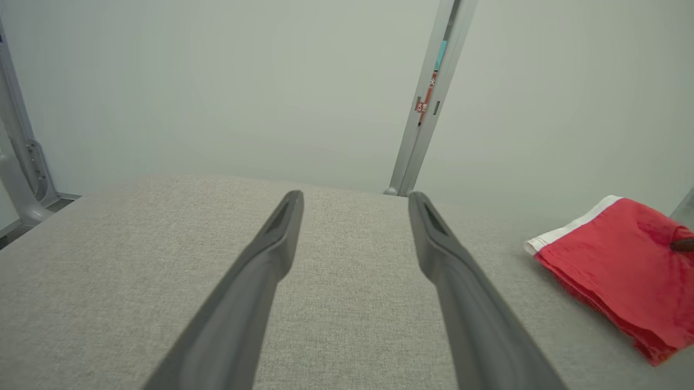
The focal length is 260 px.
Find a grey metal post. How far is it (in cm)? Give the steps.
Position in the image: (415, 147)
Edges: (415, 92), (443, 101)
Span in pixels = √((443 - 415)² + (101 - 92)²) = 29 px
Physical span ≈ 7.6 cm
Distance from the camera = focal length × physical span / span in pixels = 260 × 7.6 / 29 = 68.1 cm
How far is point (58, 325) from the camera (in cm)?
18.1
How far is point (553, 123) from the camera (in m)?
0.69
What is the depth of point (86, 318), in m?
0.19
